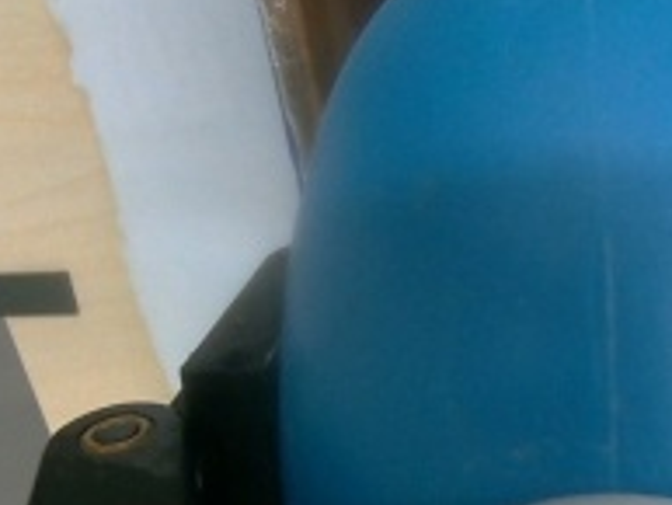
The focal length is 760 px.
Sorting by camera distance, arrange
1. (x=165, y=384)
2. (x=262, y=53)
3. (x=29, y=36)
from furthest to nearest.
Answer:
1. (x=165, y=384)
2. (x=29, y=36)
3. (x=262, y=53)

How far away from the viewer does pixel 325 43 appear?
0.147 meters

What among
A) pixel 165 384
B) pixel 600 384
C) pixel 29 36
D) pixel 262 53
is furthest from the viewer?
pixel 165 384

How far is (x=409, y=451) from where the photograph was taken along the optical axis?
0.064m

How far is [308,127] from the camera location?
5.27 inches

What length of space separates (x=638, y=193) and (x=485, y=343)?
0.061 ft

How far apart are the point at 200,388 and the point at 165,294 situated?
279 mm

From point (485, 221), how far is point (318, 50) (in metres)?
0.084

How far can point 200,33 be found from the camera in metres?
0.305

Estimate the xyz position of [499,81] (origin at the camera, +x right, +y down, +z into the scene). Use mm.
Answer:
(15, -16, 69)

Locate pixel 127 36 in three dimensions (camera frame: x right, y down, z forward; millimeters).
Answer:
(-78, -83, 311)

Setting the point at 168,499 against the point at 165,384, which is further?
the point at 165,384

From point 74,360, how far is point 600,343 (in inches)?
14.33

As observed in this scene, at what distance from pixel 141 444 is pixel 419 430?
2.8 cm

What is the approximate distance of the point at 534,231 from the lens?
64mm

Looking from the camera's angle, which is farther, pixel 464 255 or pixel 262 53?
pixel 262 53

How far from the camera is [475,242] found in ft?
0.216

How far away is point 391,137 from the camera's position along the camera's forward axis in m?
0.073

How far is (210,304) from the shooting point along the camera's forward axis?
347 millimetres

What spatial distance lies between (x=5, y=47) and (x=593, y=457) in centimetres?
33.5

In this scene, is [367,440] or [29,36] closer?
[367,440]

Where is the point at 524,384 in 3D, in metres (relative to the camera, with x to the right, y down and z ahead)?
(0.016, 0.011, 0.061)

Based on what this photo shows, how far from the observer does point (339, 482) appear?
68 millimetres
